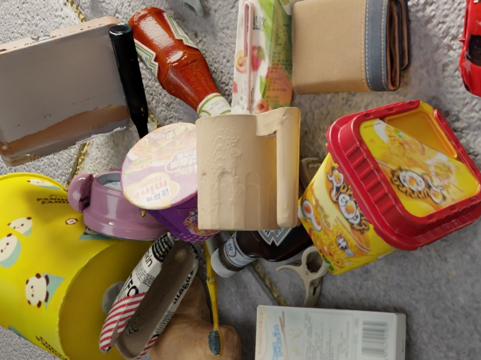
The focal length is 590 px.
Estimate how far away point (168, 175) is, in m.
0.610
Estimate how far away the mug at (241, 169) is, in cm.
55.1
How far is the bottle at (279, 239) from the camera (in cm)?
63.5
